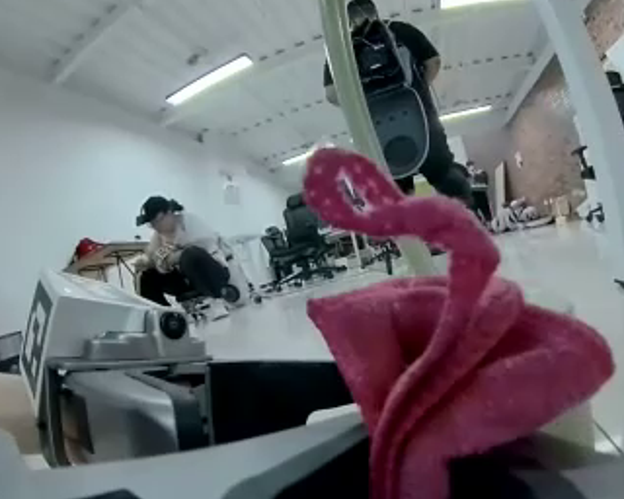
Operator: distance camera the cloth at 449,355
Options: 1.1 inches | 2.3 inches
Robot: 2.3 inches
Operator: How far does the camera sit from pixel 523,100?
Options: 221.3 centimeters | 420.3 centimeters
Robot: 420.3 centimeters
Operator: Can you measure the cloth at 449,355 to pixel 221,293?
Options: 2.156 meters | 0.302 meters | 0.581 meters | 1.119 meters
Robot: 2.156 meters
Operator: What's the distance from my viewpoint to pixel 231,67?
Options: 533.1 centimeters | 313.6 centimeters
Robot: 313.6 centimeters
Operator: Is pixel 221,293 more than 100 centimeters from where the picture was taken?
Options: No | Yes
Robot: Yes
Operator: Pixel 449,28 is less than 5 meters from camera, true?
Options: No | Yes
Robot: Yes
